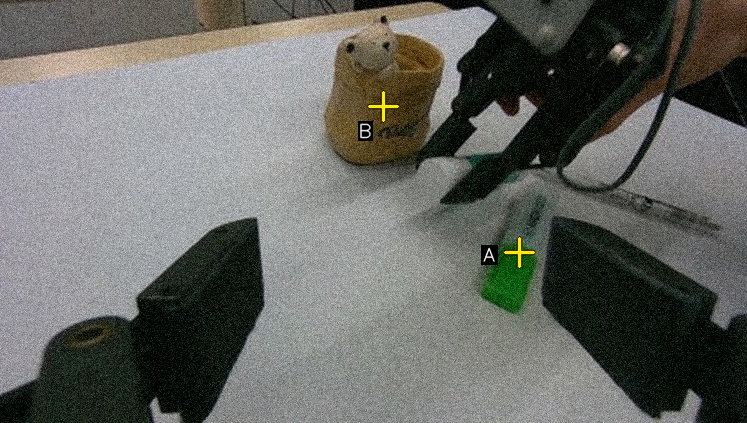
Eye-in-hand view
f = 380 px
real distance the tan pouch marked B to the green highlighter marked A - 13.3 cm
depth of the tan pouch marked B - 26.6 cm
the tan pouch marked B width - 7.3 cm
